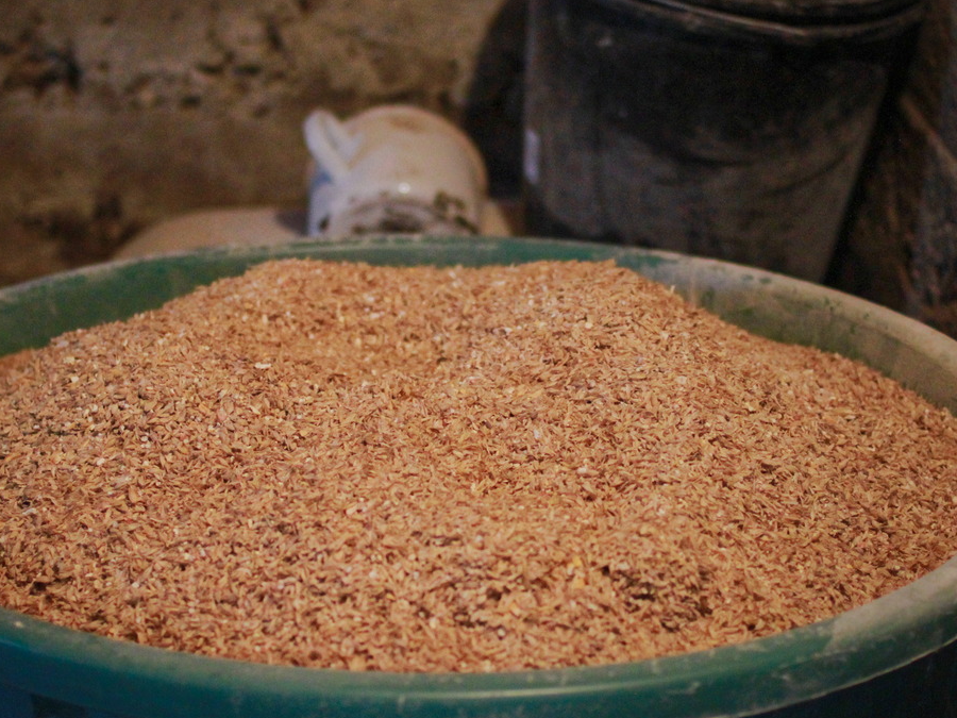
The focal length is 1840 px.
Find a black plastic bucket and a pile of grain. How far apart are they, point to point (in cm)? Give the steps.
Black plastic bucket: at (705, 68), depth ≈ 131.0 cm
Pile of grain: at (422, 476), depth ≈ 91.8 cm
Offset in the image plane ≈ 32.1 cm
Depth offset = 131.0 - 91.8 = 39.2 cm
Distance = sqrt(offset in the image plane^2 + depth offset^2) = sqrt(32.1^2 + 39.2^2) = 50.7 cm
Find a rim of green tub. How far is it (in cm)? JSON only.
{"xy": [413, 698], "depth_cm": 79.3}
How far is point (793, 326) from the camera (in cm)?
110.2
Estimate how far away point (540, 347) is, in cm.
100.5
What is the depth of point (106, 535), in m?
0.900
